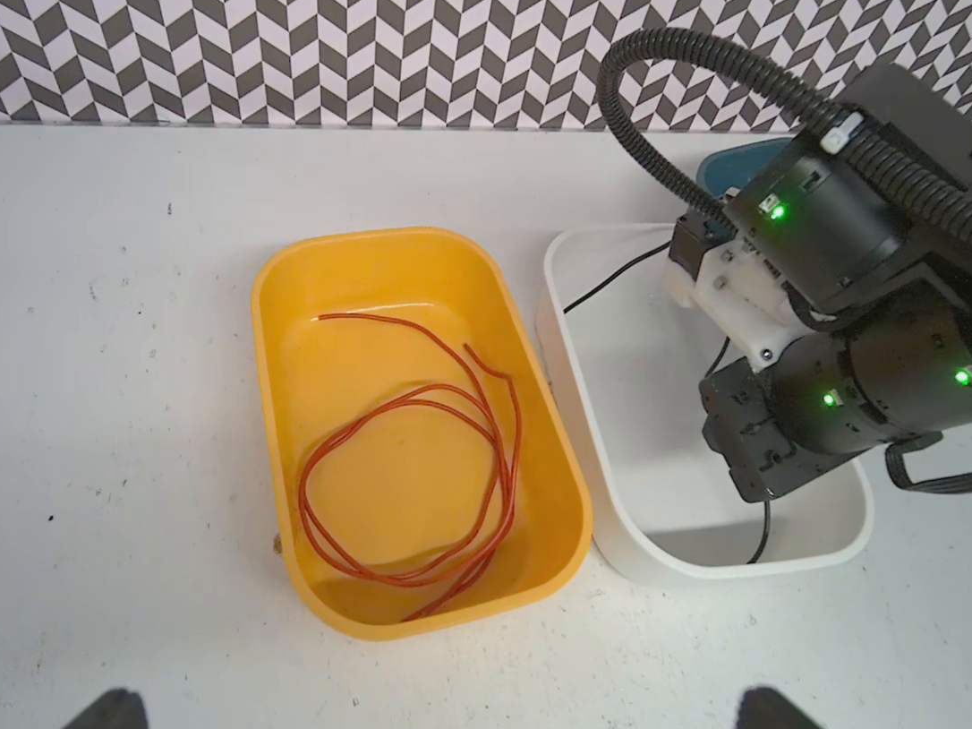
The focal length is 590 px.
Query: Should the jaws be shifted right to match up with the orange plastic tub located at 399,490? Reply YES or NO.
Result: NO
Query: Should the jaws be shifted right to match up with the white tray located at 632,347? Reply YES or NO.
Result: YES
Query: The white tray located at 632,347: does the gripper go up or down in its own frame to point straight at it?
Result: down
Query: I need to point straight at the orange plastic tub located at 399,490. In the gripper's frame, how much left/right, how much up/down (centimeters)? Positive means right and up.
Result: (-1.2, -15.2)
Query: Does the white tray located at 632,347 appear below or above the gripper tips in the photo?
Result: above
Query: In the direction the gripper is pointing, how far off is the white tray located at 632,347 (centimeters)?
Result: 38.9
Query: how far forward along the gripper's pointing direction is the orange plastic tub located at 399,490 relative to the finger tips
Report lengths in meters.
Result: 0.260
